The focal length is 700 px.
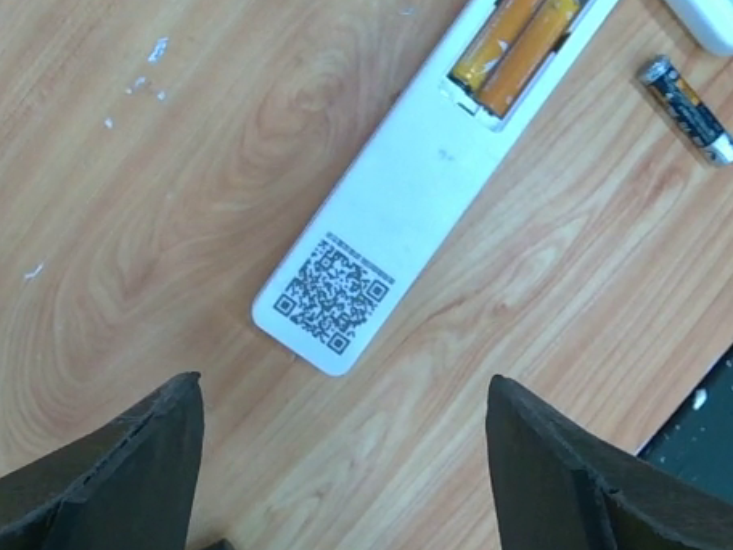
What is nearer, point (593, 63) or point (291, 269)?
point (291, 269)

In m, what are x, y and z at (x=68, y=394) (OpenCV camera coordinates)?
(-0.097, 0.039, 0.220)

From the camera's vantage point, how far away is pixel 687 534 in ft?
0.233

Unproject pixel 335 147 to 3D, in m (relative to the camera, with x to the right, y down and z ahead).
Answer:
(-0.010, -0.041, 0.224)

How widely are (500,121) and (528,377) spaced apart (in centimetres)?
8.7

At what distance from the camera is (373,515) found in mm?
237

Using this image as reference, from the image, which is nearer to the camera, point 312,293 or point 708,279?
point 312,293

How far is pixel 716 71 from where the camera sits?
238mm

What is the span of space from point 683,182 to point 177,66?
0.171 meters

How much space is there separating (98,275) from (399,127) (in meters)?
0.105

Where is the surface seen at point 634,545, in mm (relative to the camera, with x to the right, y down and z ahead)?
(29, 29, 74)

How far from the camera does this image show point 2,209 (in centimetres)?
21.3

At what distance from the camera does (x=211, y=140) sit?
8.64 inches

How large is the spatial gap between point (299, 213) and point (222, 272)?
0.031 m

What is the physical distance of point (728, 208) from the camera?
0.243m

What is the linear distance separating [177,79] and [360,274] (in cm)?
8.3

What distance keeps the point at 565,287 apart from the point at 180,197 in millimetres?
131

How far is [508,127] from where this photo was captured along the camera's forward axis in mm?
210

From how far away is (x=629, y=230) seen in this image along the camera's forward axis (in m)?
0.239

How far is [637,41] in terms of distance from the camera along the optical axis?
0.766 feet
